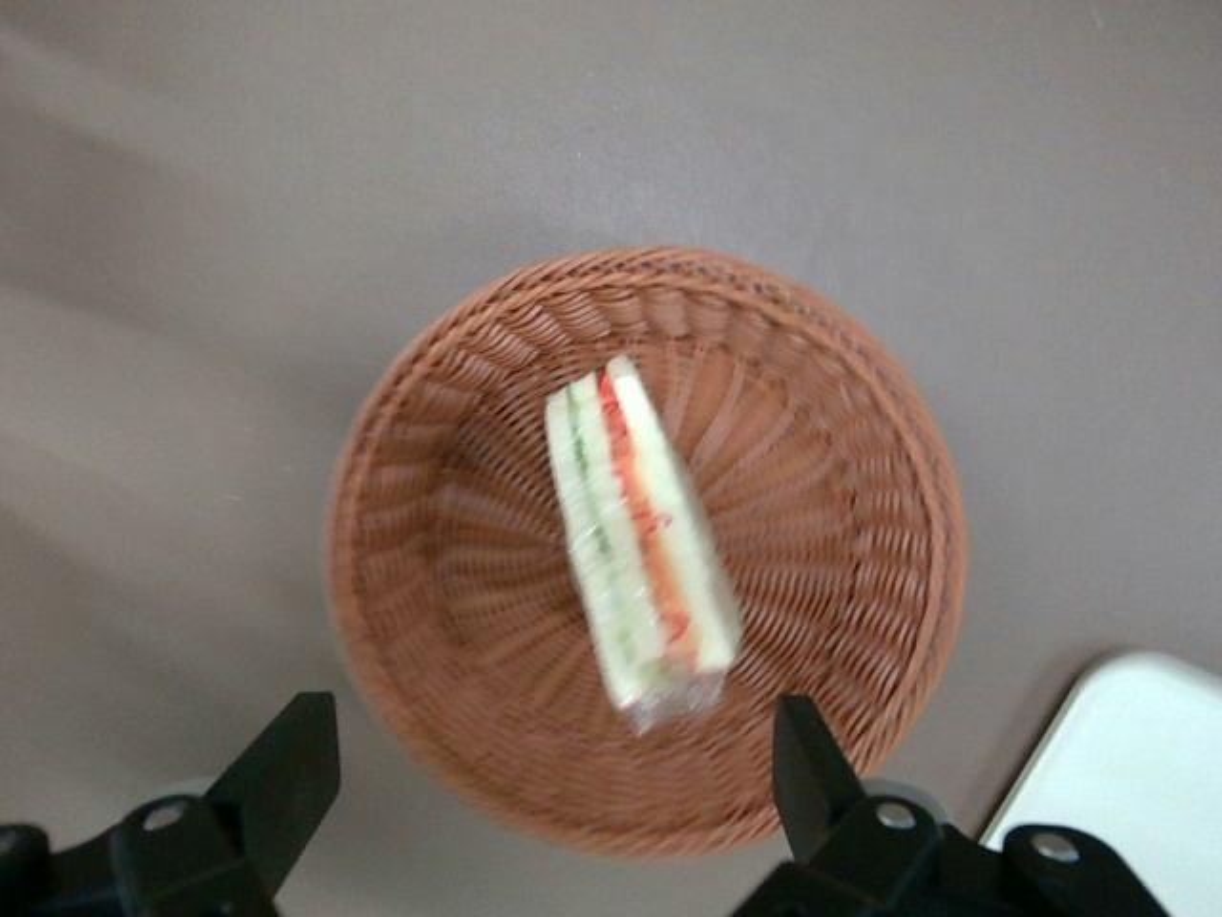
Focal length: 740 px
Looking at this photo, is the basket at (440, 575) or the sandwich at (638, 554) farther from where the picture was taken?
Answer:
The basket
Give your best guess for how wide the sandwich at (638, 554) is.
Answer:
5.7 cm
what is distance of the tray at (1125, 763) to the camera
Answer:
40.2 cm
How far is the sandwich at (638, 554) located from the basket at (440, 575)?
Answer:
14.3 cm
